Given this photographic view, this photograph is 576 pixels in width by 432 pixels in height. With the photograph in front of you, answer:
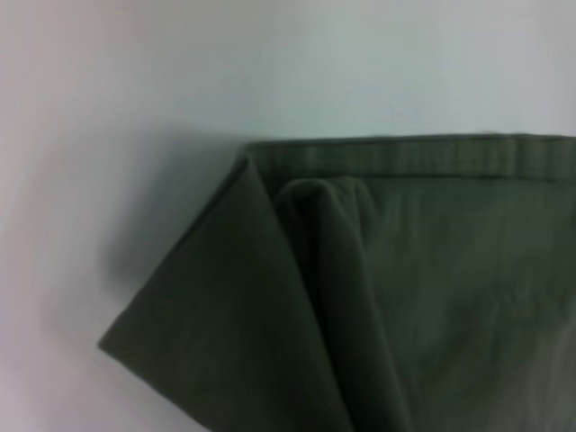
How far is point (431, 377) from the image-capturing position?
10.83 inches

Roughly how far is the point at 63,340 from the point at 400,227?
16.5cm

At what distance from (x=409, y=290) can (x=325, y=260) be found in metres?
0.066

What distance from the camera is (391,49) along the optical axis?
283 mm

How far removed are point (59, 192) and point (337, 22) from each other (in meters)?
0.153

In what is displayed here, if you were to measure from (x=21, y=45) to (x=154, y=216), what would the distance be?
0.065m

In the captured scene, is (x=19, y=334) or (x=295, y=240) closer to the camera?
(x=19, y=334)

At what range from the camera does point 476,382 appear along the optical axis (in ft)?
0.969

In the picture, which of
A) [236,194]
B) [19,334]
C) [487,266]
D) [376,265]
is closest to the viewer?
[19,334]

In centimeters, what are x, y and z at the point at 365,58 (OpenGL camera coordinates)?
(4.1, 7.8, -26.9)

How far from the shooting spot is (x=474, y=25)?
1.125 ft

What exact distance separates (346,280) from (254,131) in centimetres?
7.2

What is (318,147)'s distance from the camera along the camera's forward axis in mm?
240

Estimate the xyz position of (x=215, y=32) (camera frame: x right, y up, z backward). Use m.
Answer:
(-0.025, 0.071, -0.209)

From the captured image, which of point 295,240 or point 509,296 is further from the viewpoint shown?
point 509,296

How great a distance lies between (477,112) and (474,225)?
0.072 m

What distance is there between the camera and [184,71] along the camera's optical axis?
19.9 cm

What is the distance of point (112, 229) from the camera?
0.582ft

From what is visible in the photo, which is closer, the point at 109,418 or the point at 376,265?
the point at 109,418

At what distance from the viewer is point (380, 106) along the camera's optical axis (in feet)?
0.899

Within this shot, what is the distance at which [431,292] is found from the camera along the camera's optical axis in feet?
0.931

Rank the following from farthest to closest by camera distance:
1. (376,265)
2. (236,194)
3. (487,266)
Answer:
(487,266), (376,265), (236,194)

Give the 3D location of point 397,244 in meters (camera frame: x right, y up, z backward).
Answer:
(0.056, -0.012, -0.268)
